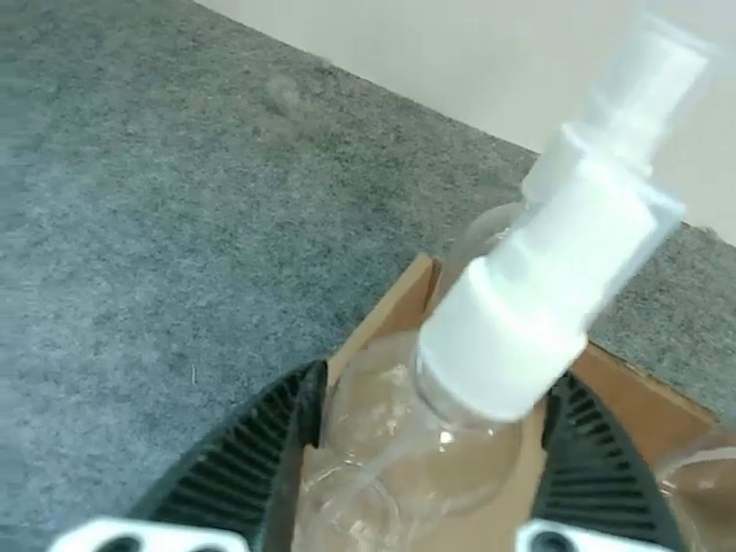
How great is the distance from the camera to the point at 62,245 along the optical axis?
21.9 centimetres

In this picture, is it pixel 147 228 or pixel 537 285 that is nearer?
pixel 537 285

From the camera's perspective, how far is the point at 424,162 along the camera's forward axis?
0.283m

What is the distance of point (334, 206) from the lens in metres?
0.255

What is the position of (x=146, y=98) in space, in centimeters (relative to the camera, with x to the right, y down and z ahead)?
(-12.6, -9.6, 27.9)

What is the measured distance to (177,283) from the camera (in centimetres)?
21.7

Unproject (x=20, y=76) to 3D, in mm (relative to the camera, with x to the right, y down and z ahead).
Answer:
(-192, -106, 274)

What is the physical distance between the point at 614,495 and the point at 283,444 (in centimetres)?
5.6

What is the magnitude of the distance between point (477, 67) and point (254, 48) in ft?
0.449

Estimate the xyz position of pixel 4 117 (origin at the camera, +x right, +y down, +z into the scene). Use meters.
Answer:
(-0.187, -0.079, 0.256)

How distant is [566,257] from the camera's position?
76 mm

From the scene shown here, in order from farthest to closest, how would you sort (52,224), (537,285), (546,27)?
1. (546,27)
2. (52,224)
3. (537,285)

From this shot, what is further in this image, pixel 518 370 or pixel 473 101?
pixel 473 101

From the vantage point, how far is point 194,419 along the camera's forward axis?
0.612 feet

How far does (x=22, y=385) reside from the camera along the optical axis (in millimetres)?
184

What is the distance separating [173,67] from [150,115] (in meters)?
0.043

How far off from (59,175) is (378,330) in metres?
0.175

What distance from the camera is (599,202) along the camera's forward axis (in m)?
0.074

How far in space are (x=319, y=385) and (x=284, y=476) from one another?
0.026 m

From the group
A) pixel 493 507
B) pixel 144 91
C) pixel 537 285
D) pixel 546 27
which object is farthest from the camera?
pixel 144 91

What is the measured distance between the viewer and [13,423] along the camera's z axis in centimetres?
17.6

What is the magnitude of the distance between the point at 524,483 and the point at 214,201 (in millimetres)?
181

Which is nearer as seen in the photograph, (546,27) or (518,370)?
(518,370)
